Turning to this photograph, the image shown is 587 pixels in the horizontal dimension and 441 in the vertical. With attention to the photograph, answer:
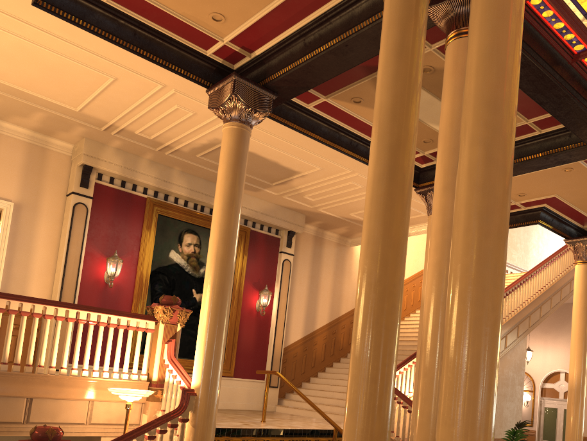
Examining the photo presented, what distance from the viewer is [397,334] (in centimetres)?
393

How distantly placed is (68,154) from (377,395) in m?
9.20

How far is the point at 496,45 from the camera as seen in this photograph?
3.76 m

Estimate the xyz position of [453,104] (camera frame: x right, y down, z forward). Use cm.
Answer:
(135, -97, 497)

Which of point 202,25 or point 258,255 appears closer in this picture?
point 202,25

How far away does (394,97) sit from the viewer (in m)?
4.37

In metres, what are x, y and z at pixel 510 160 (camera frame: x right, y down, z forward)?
(1.36, -0.38, 3.59)

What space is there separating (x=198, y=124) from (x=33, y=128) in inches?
125

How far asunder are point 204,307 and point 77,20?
11.2 ft

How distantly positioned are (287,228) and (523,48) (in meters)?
8.00

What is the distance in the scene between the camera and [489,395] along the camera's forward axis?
3.15 metres

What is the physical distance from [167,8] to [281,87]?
155 cm

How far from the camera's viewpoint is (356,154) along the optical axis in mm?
9264

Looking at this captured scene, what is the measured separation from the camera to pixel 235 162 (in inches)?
284

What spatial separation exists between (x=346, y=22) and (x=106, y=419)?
5.46m

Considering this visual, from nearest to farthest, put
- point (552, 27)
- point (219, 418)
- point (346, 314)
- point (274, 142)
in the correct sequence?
point (552, 27) < point (219, 418) < point (274, 142) < point (346, 314)

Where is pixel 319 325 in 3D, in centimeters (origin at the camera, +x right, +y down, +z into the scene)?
(70, 274, 1444)

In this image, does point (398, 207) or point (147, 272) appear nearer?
point (398, 207)

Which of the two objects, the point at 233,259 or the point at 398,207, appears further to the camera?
the point at 233,259

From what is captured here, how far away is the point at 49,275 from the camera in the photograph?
1053 centimetres

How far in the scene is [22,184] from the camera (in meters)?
10.6

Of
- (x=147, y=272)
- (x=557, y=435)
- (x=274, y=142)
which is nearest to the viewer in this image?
(x=274, y=142)

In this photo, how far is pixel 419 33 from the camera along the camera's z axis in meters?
4.54
